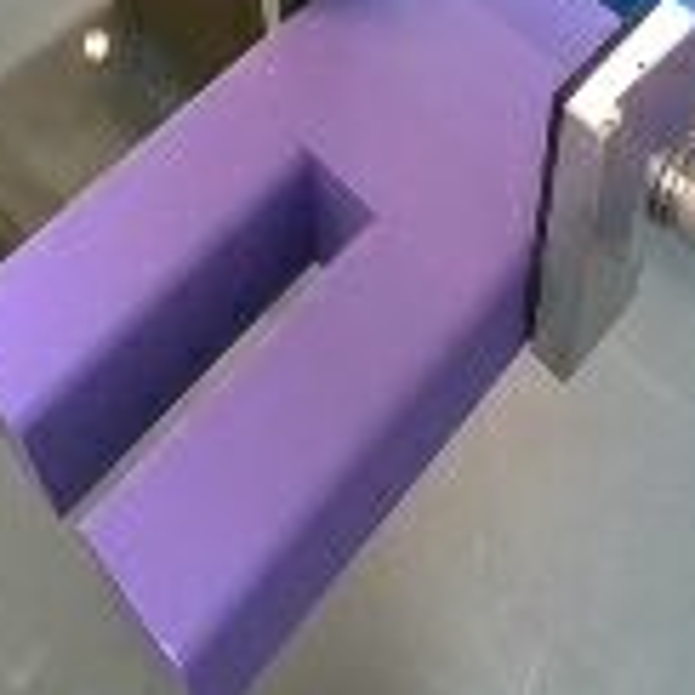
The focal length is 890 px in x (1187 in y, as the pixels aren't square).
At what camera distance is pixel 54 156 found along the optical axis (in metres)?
0.338

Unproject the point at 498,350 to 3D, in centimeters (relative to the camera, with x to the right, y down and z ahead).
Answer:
(2.3, 0.0, 13.3)

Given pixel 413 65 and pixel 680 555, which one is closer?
pixel 413 65

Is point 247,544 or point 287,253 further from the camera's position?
point 287,253

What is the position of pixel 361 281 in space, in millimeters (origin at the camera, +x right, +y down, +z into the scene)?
(2, -7, 126)

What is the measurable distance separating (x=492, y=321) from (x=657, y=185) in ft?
0.089

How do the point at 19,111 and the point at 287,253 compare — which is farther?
the point at 19,111

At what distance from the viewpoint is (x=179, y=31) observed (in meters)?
0.355

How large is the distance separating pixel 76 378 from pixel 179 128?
3.5cm

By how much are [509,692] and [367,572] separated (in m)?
0.049

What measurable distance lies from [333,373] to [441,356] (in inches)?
0.59

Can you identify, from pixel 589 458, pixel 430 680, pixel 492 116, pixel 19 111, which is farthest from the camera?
pixel 19 111

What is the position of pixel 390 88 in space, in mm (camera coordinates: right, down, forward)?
(7, -31, 142)

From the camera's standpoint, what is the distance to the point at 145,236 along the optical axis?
0.133m

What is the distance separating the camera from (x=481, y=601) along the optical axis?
26.0 cm

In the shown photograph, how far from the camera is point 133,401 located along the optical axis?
0.442 ft

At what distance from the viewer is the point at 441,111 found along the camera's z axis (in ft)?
0.457

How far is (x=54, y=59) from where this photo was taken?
364 mm

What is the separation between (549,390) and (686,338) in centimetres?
5.3

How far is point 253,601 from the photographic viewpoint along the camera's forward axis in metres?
0.110

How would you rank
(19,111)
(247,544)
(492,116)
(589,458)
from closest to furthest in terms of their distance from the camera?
(247,544), (492,116), (589,458), (19,111)

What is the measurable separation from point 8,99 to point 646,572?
269 millimetres

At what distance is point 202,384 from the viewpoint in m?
0.300
